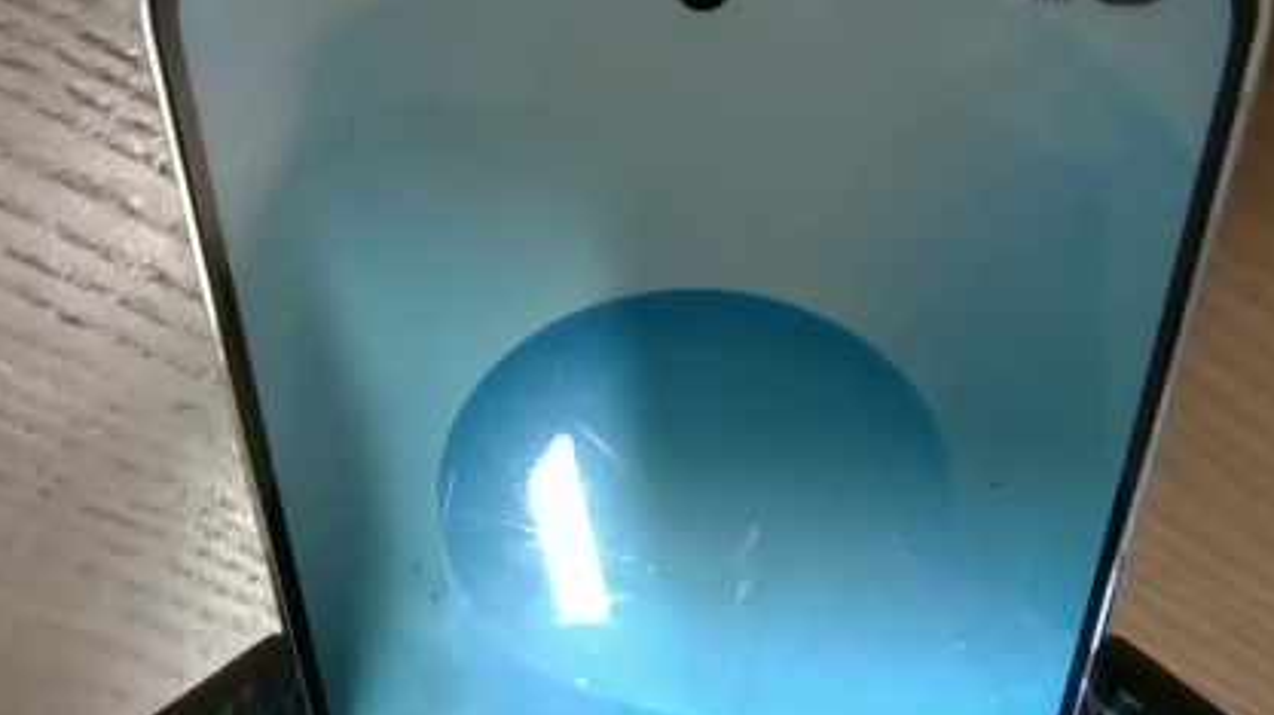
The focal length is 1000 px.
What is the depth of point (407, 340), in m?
0.073
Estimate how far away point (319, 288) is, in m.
0.071
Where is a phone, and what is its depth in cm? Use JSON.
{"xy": [704, 175], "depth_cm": 6.6}
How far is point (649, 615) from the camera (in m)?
0.084
